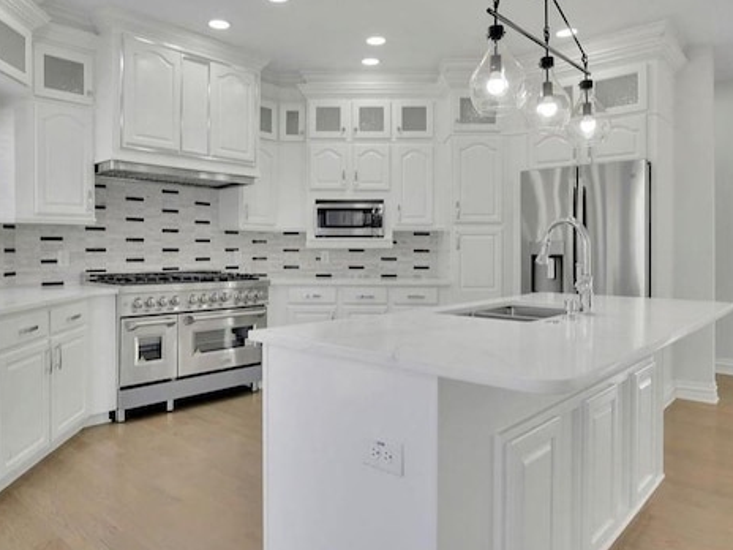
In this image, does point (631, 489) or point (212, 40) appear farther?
point (212, 40)

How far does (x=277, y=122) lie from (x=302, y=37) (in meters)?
1.03

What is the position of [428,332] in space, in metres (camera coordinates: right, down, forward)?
(0.19, 0.18, 1.76)

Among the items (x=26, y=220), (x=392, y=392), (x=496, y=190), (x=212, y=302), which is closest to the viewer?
(x=392, y=392)

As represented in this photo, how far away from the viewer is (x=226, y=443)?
127 inches

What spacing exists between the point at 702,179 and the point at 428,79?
2.34 metres

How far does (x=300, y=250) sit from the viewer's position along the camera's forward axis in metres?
5.28

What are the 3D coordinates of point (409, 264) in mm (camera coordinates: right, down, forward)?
(411, -100, 5355)

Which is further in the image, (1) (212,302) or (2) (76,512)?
(1) (212,302)

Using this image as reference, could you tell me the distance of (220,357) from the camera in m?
4.08

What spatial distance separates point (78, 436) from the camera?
10.7 ft

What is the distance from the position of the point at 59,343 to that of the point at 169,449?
0.86m

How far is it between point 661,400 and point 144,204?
12.2 ft

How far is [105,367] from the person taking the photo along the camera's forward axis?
3.48m

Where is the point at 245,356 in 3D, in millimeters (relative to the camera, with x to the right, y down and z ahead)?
(-948, 634, 4256)

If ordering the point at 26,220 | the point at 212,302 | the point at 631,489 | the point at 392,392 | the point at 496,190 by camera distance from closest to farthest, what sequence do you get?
1. the point at 392,392
2. the point at 631,489
3. the point at 26,220
4. the point at 212,302
5. the point at 496,190

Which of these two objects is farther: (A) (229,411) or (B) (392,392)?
(A) (229,411)

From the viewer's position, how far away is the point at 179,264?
454 cm

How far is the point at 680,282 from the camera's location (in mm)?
4522

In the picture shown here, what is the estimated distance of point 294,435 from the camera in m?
1.67

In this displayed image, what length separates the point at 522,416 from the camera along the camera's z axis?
5.15ft

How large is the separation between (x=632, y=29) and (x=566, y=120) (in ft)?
6.98

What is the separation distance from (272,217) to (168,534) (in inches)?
124
